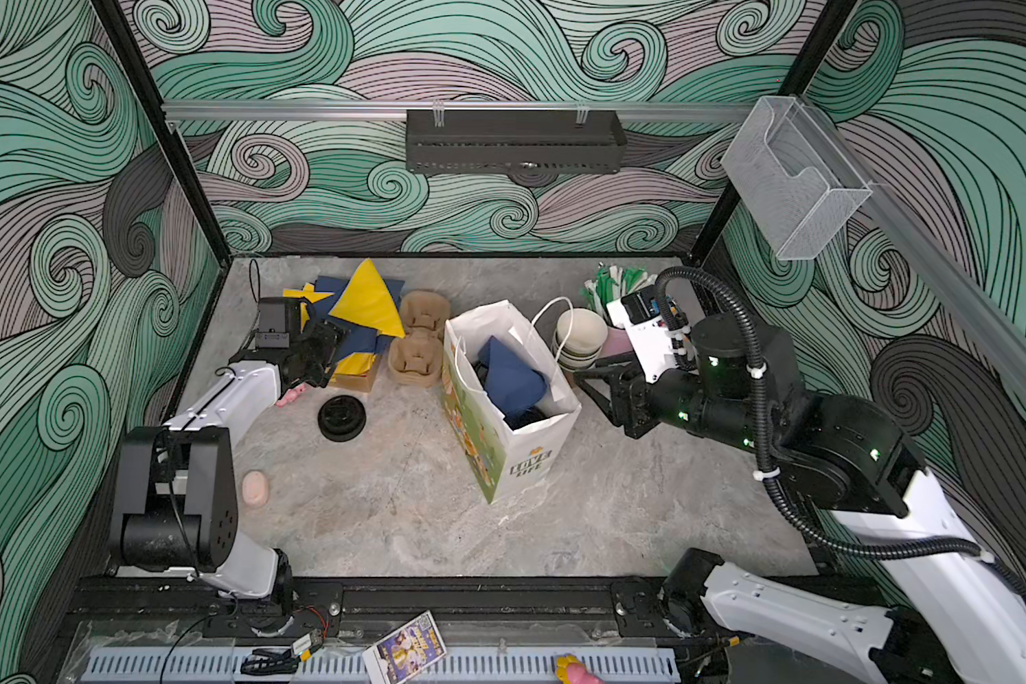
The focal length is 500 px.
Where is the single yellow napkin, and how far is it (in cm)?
(365, 299), 105.7 cm
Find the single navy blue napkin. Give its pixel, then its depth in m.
(514, 387), 0.773 m
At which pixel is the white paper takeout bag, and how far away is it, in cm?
(512, 404), 75.8 cm
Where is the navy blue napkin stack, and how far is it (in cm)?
(395, 286), 112.2 cm
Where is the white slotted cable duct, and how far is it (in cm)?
(338, 663), 71.2 cm
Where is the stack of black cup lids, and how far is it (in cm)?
(342, 418), 92.9 cm
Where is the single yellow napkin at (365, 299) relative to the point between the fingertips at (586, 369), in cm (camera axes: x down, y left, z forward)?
-8.1, 33.5, 45.4
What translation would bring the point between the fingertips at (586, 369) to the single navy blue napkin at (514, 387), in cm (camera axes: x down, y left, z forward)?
5.3, 6.2, 16.9
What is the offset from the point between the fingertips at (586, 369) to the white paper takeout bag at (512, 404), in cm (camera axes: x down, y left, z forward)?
7.7, 6.6, 15.5
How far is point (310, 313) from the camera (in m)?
1.054
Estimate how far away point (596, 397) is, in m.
0.561
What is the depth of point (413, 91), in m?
0.966
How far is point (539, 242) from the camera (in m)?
1.250
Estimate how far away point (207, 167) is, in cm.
108.4
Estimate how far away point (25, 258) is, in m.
0.680
